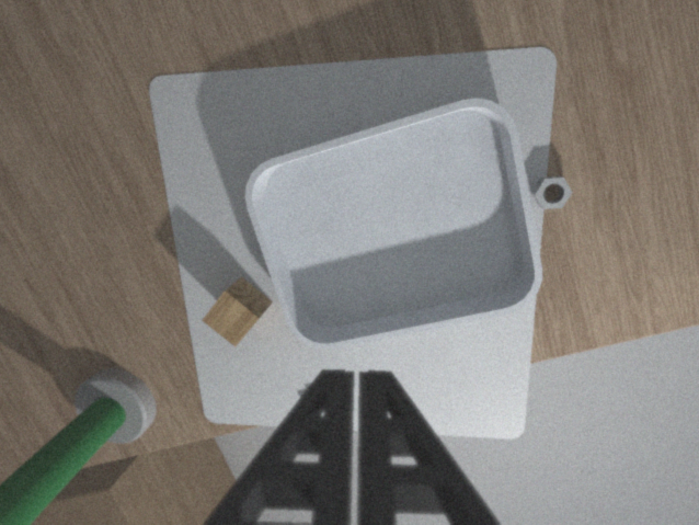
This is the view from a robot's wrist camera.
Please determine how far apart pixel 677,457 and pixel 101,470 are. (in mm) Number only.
1710

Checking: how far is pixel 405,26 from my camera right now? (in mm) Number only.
340

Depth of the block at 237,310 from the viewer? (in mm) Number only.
390

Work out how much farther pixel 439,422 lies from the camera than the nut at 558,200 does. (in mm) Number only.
90

